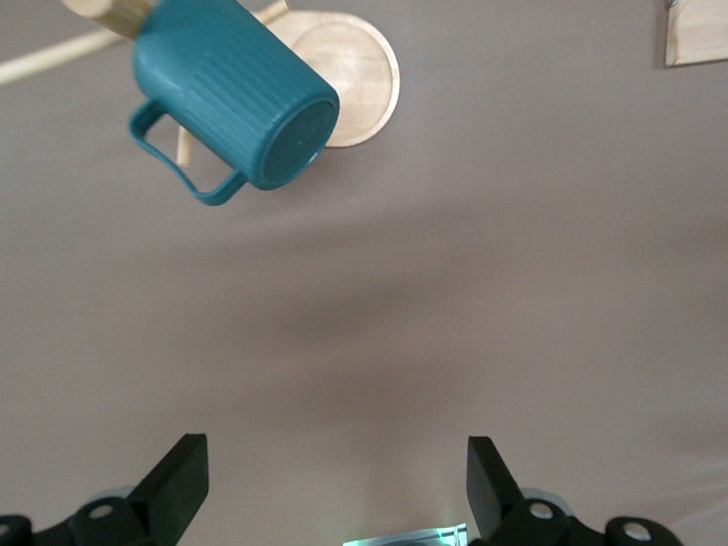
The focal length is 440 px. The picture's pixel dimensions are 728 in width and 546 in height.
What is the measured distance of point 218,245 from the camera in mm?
527

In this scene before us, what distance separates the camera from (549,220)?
54.7cm

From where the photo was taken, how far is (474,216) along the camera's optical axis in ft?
1.769

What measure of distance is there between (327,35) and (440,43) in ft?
0.408

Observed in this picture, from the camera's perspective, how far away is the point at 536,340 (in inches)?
23.41

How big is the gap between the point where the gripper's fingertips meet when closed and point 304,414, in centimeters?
46.2

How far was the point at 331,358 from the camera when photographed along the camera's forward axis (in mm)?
581

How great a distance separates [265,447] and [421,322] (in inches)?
11.04

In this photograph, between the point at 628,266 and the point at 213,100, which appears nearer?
the point at 213,100

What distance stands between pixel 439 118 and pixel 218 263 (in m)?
0.311

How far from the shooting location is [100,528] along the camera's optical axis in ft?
0.318

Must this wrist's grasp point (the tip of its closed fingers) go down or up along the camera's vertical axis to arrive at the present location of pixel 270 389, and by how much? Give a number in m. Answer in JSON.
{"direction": "down", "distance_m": 0.087}

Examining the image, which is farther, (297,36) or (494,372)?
(494,372)

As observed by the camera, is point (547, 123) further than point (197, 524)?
No

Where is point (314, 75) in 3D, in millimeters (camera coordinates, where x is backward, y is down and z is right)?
(-253, -117, -31)

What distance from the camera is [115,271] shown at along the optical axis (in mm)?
527

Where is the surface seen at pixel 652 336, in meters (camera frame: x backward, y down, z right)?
(-0.606, 0.081, 0.395)

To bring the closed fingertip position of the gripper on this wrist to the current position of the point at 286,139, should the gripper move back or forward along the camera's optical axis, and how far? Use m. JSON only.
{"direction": "forward", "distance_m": 0.090}

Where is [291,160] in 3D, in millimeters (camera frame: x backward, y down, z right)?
(-278, -74, -48)

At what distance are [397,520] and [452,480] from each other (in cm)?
10.6

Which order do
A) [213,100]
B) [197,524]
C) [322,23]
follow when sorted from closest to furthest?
[213,100]
[322,23]
[197,524]

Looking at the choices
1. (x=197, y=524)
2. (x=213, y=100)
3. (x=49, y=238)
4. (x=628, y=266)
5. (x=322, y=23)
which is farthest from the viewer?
(x=197, y=524)

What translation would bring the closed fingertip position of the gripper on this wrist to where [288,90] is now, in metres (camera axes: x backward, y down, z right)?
(-0.077, -0.165, -0.033)

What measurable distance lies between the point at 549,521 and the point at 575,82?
52.9 centimetres

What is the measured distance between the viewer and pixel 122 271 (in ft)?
1.730

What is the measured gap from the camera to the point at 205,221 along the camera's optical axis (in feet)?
1.699

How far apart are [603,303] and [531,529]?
0.563 metres
